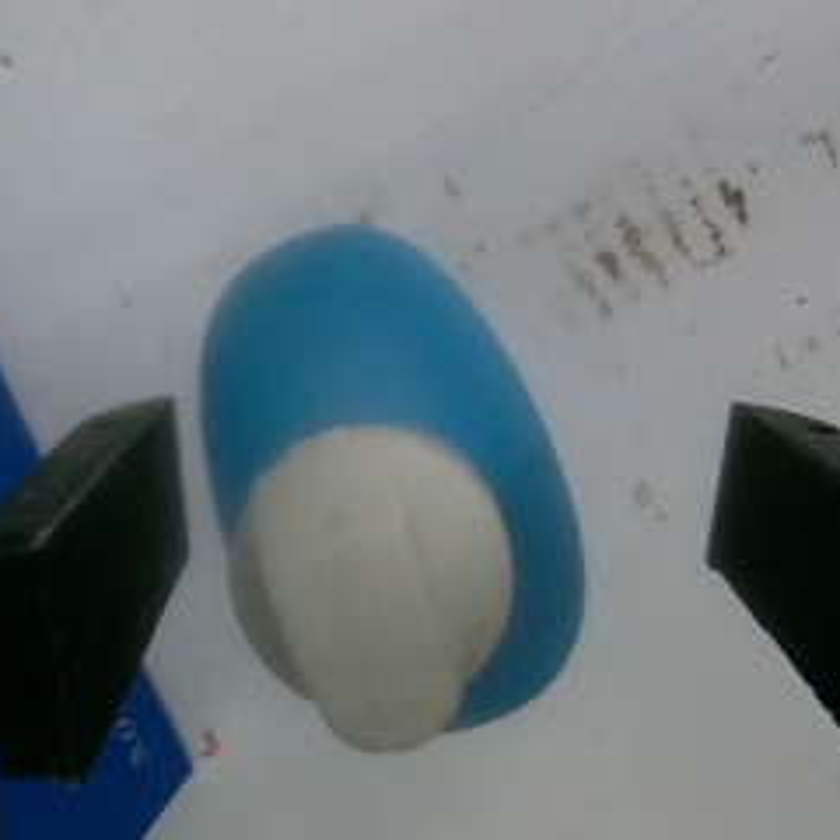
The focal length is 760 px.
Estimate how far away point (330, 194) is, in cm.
26.9
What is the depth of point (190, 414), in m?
0.28
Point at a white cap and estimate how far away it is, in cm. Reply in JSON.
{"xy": [372, 572], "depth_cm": 7.7}
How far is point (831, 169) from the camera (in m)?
0.25
